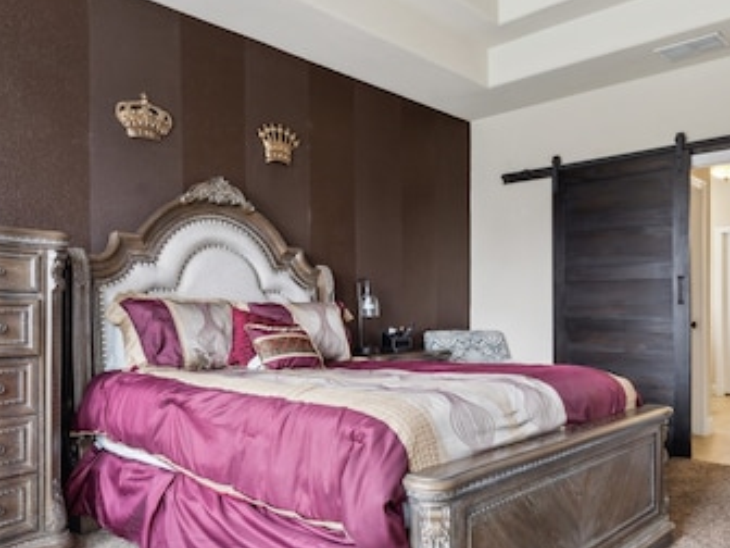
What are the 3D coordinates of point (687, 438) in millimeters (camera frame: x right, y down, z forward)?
(2340, 1188, 4318)

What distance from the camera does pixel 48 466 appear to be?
2762mm

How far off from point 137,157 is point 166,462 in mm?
1845

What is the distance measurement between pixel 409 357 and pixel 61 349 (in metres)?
2.16

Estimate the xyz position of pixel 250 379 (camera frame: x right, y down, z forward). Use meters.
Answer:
(-0.46, 0.44, 2.62)

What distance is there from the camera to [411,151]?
17.4 ft

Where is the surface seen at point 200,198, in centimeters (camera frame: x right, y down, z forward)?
(-95, -43, 385)

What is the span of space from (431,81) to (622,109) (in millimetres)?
1493

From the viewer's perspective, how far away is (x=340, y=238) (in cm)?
472

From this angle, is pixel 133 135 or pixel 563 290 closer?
pixel 133 135

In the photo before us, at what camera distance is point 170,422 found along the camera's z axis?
8.21ft

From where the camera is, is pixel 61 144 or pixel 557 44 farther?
pixel 557 44

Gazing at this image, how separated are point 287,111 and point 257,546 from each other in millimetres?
3036

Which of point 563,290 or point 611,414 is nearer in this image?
point 611,414

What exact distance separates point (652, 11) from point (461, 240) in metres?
2.38

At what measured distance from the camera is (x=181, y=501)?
2.50 metres

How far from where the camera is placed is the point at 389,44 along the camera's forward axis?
13.8ft

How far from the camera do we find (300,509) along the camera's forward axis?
1922mm

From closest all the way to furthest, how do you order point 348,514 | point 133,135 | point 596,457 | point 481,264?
point 348,514, point 596,457, point 133,135, point 481,264

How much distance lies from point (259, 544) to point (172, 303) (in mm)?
1522

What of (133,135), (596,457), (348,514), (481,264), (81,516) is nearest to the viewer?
(348,514)

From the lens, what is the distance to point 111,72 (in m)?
3.63

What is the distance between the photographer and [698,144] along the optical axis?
4355 mm
